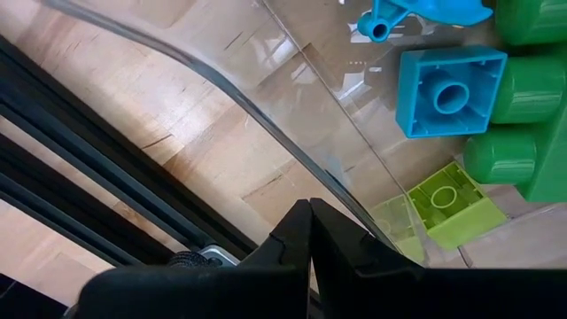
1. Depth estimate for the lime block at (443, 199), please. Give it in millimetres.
156 mm, roughly.
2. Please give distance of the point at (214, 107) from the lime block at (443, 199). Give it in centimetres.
They're about 13.1 cm apart.
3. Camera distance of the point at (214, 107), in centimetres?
Looks like 14.3 cm.
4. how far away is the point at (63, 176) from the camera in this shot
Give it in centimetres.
It's about 17.1 cm away.
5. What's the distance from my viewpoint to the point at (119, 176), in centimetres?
Its depth is about 16.2 cm.
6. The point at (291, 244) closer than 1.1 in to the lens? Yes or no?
No.
